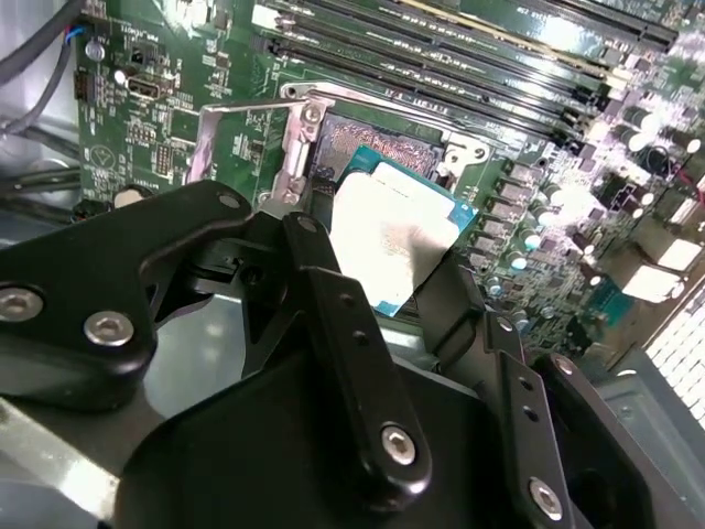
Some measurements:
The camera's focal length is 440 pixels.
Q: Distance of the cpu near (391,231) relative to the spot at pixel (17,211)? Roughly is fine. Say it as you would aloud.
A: Nine inches.
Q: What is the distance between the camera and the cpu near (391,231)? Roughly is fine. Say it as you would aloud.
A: Six inches.
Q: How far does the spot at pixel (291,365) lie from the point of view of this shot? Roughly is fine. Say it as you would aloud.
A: Three inches.
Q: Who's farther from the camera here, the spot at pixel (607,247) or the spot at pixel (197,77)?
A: The spot at pixel (607,247).
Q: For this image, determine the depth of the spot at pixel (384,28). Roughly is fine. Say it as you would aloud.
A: Seven inches.
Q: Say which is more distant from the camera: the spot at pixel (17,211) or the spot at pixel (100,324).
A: The spot at pixel (17,211).
